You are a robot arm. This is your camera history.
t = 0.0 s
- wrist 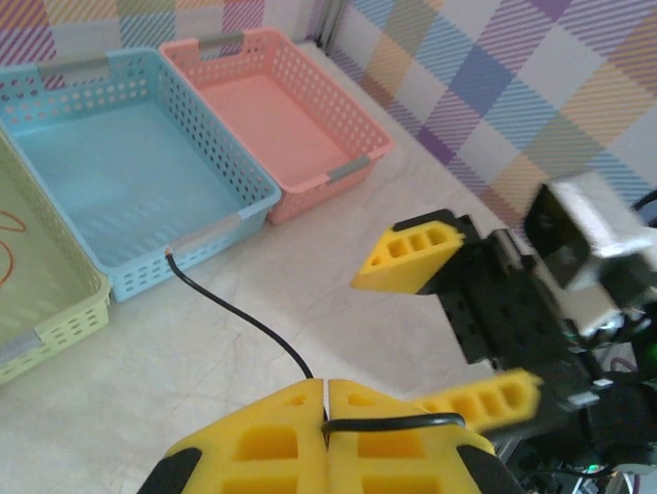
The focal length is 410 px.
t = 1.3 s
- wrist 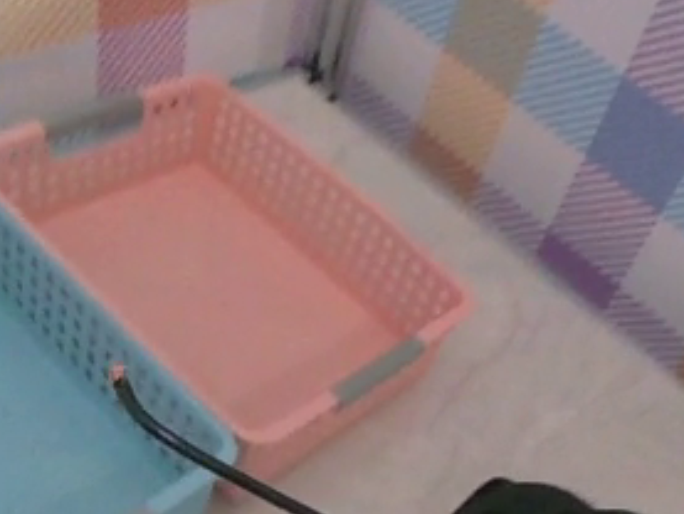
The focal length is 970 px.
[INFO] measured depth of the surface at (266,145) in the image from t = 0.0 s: 616 mm
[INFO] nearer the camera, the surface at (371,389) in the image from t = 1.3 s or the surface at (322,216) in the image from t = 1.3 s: the surface at (371,389) in the image from t = 1.3 s
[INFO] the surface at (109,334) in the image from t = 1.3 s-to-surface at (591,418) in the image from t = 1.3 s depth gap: 124 mm
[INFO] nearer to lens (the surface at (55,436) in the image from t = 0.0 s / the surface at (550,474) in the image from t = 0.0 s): the surface at (55,436) in the image from t = 0.0 s
